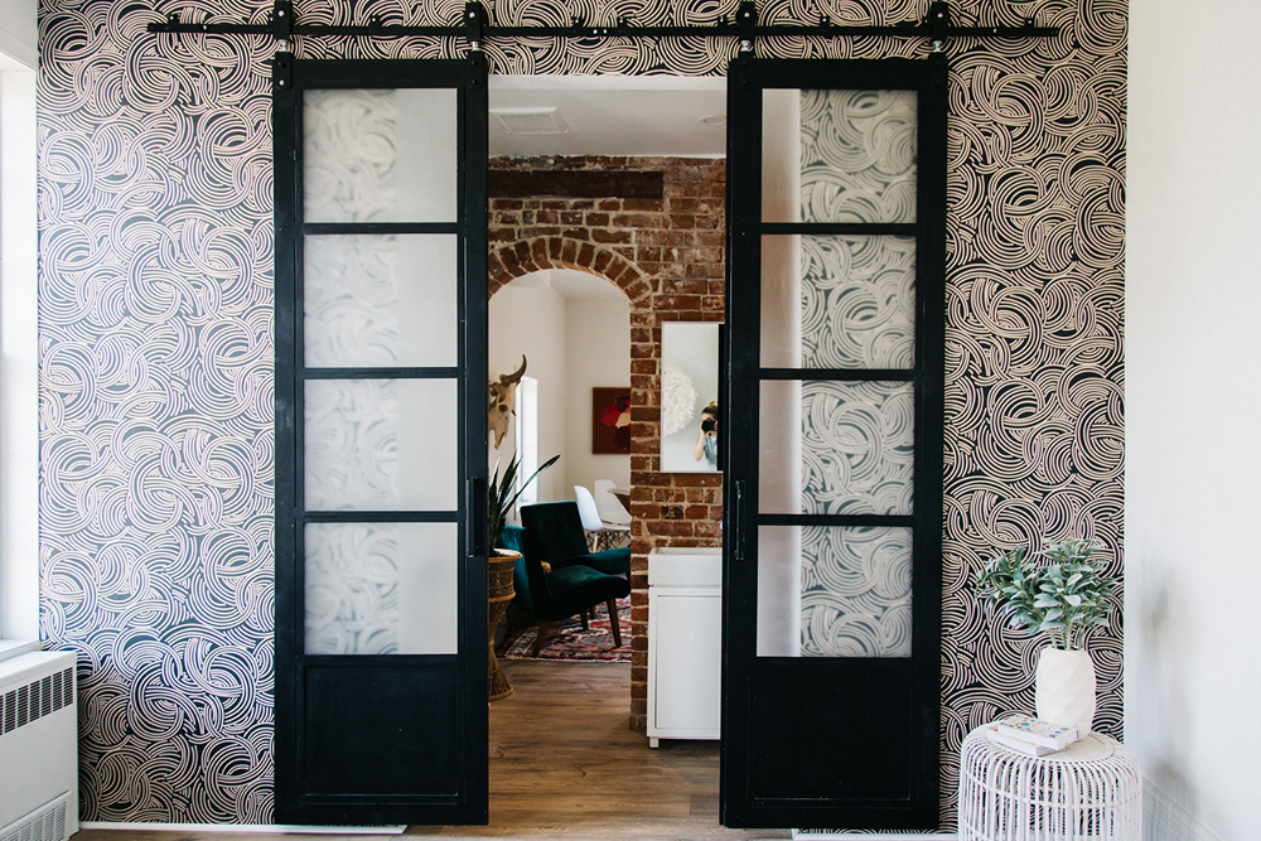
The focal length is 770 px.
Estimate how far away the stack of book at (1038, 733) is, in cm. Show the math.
Opposite edges: (990, 726), (1068, 745)
Actual size ≈ 21.3 cm
Apparent size = √((1068 − 990)² + (745 − 726)²) = 80 px
Depth = focal length × actual size ÷ apparent size = 770 × 21.3 ÷ 80 = 205.0 cm
